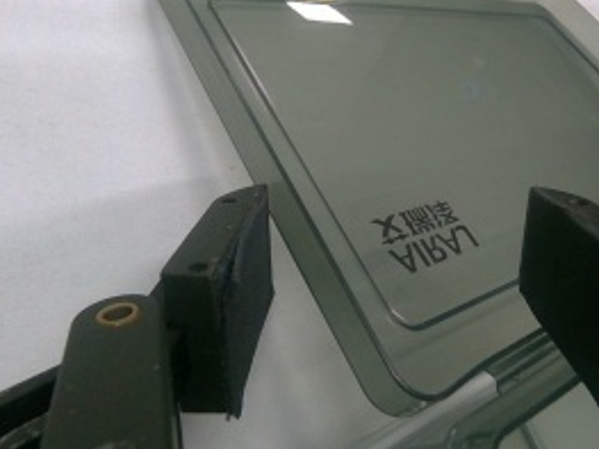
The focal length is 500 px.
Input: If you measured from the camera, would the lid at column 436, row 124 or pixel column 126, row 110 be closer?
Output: Pixel column 126, row 110
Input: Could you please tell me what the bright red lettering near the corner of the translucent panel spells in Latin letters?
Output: The lettering is actually black rather than red, and it spells AIRAJ.
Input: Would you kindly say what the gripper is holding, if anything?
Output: Nothing; its jaws are open
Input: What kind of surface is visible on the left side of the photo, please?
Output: A plain white surface
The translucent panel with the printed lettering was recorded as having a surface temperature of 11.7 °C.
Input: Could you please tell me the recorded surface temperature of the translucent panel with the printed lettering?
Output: 11.7 °C
